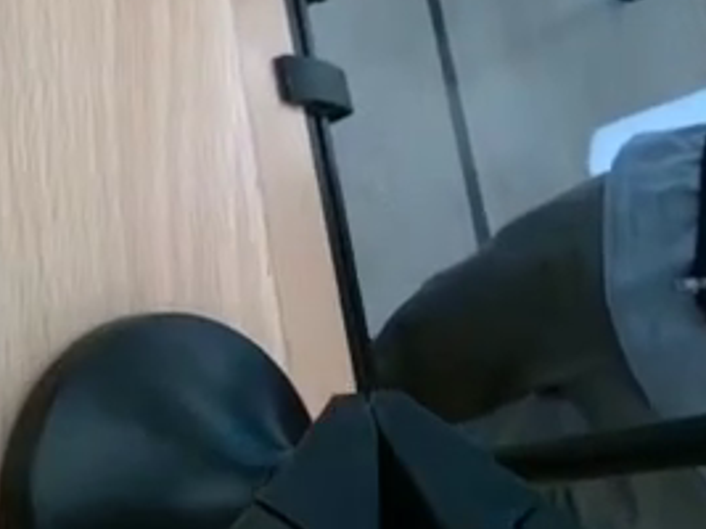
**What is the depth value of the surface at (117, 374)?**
134 millimetres

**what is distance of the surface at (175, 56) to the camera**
178 millimetres

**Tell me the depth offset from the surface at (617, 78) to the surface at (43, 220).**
-3317 millimetres

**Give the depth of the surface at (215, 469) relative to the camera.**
135 millimetres

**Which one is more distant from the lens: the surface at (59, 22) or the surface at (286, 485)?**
The surface at (59, 22)

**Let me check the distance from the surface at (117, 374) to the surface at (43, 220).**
31 millimetres

